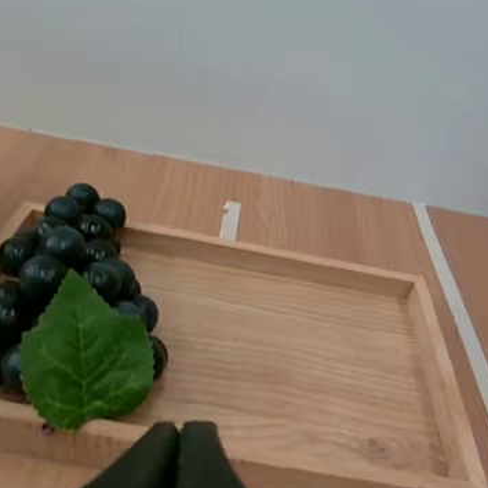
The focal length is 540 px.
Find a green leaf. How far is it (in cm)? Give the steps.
Pixel: (86, 354)
Edge pixels: (34, 327), (138, 404)
Apparent size = √((138 - 34)² + (404 - 327)²) = 129 px
Actual size ≈ 5.3 cm
Distance = focal length · actual size / apparent size = 540 · 5.3 / 129 = 22.2 cm
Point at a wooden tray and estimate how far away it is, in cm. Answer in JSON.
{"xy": [316, 361], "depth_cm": 29.4}
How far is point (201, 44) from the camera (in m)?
0.414
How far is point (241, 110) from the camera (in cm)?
44.5
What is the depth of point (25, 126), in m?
0.467
